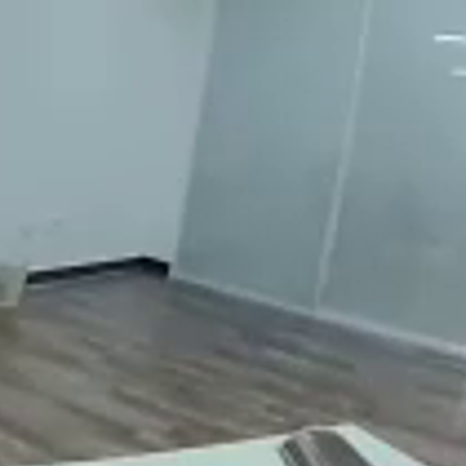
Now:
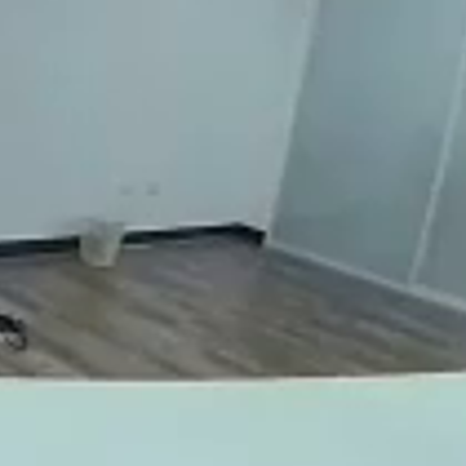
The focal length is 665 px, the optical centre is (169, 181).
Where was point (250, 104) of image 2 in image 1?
[149, 137]
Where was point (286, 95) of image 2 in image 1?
[184, 127]
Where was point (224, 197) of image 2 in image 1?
[125, 231]
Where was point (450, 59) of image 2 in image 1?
[342, 87]
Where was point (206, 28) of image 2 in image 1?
[102, 65]
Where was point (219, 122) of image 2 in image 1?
[118, 156]
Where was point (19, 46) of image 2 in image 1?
out of view
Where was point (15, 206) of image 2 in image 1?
out of view
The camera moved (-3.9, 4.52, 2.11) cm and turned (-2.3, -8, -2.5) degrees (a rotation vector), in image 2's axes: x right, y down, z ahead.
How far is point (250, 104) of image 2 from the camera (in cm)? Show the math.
In image 1: (149, 137)
Lens distortion: small
With the camera's turn undone = (149, 137) rotated by (2.3, 8, 2.5) degrees = (245, 111)
Disparity in y = 111 − 104 = 7 px, too small to triangulate
Depth ≈ 436.0 cm
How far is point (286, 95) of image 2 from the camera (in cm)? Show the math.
In image 1: (184, 127)
Lens distortion: small
With the camera's turn undone = (184, 127) rotated by (2.3, 8, 2.5) degrees = (281, 102)
Disparity in y = 102 − 95 = 7 px, too small to triangulate
Depth ≈ 460.4 cm
